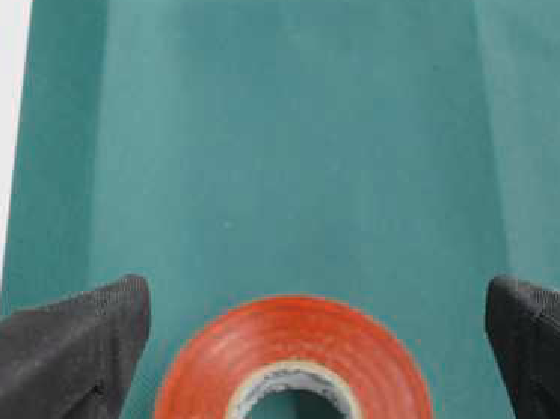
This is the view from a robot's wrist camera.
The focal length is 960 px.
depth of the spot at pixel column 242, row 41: 324 millimetres.
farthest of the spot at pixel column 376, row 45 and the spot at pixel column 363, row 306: The spot at pixel column 376, row 45.
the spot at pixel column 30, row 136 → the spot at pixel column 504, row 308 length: 198 millimetres.
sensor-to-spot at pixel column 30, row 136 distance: 307 millimetres.
